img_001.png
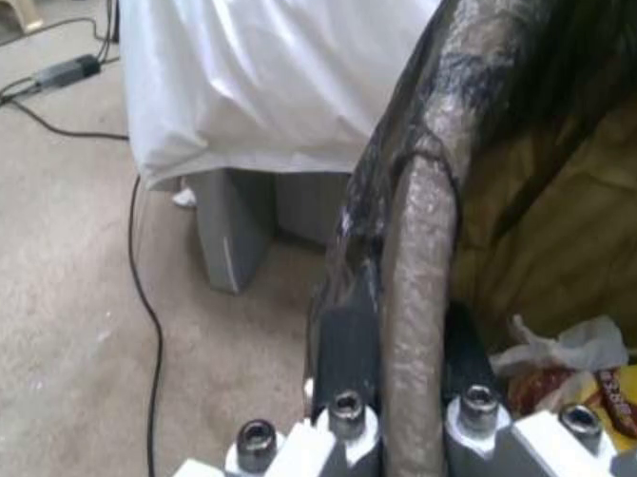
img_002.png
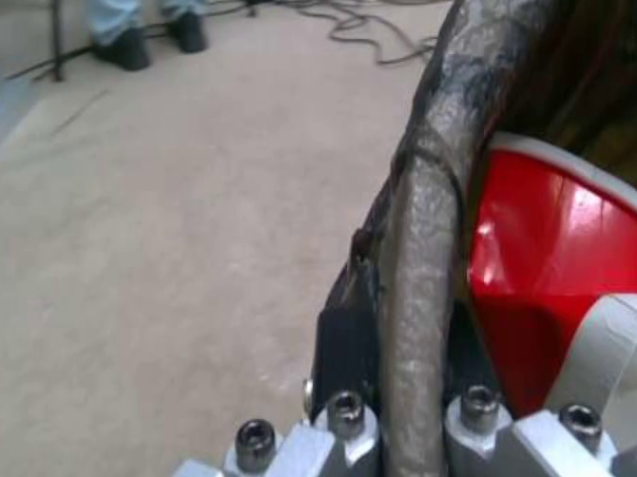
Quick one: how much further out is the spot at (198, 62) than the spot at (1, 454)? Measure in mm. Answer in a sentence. The spot at (198, 62) is 795 mm farther back.
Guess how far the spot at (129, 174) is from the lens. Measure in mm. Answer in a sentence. The depth is 936 mm.
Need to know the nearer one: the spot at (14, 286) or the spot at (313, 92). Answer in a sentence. The closer one is the spot at (14, 286).
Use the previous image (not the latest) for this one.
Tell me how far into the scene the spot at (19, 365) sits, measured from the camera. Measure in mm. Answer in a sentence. It's roughly 661 mm from the lens.
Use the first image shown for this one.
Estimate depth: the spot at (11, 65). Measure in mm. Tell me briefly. Depth: 1397 mm.
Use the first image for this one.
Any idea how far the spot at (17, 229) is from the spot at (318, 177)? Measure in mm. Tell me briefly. Best guess: 570 mm.
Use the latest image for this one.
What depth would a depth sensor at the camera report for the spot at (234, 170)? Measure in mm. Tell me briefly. Roughly 943 mm.
